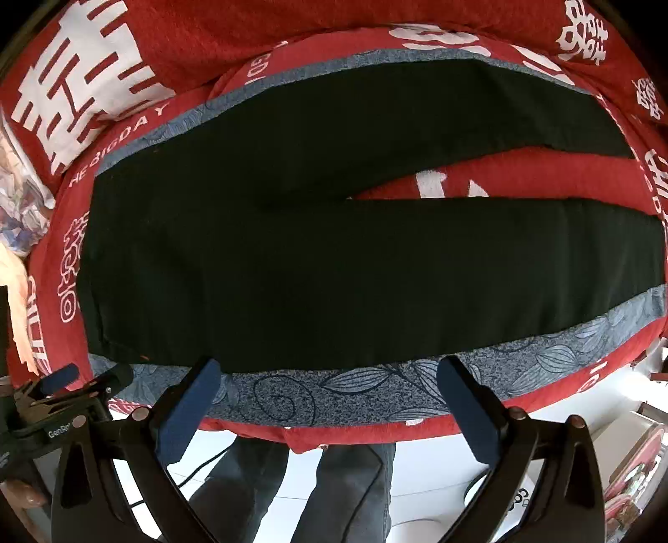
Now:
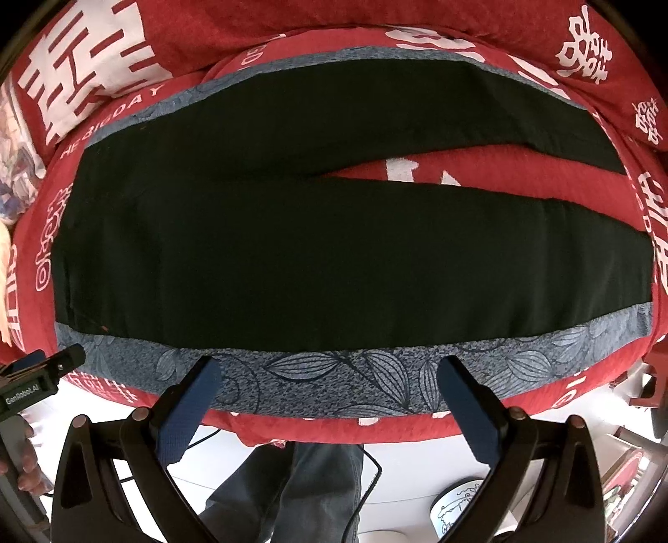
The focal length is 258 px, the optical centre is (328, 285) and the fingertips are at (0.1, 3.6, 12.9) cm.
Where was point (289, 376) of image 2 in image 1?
[343, 390]
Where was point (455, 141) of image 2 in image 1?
[481, 151]
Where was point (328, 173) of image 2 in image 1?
[363, 193]
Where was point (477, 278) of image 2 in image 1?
[509, 283]
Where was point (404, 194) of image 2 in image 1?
[437, 210]
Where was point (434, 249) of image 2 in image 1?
[470, 261]
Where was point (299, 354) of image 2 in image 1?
[354, 370]
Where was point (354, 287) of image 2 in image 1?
[401, 304]
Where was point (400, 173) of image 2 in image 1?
[431, 188]
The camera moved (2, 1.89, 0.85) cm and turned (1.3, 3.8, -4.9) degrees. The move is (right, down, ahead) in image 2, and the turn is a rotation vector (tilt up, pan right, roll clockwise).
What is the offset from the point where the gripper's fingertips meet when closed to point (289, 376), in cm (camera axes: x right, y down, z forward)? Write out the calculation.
Match in image 1: (343, 390)
Lens distortion: too large to triangulate
Estimated depth ~ 17.1 cm
Right of the camera ~ -2.8 cm
Down from the camera ~ 6.4 cm
From the fingertips = (right, down, depth) - fingertips = (-2.8, 6.4, 17.1) - (0.1, 3.6, 12.9) = (-2.9, 2.8, 4.2) cm
Between the fingers? no
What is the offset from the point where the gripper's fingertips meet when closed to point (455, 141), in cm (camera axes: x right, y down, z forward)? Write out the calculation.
Match in image 1: (481, 151)
Lens distortion: noticeable, but triangulation still works here
Corrected for the turn = (481, 151) rotated by (-1.3, -3.8, 4.9) degrees = (467, 175)
Parallax in y = 175 - 141 = 34 px
Pixels from centre = 175 - 285 = -110 px
Depth = (focal length * move down - pixels from centre * move ahead) / parallax = (258 * 1.89 - (-110) * 0.85) / 34 = (487.62 - (-93.5)) / 34 = 581.12 / 34 = 17.1 cm
Right of the camera ~ 10.5 cm
Down from the camera ~ -11.9 cm
From the fingertips = (right, down, depth) - fingertips = (10.5, -11.9, 17.1) - (0.1, 3.6, 12.9) = (10.4, -15.5, 4.2) cm
Between the fingers? no
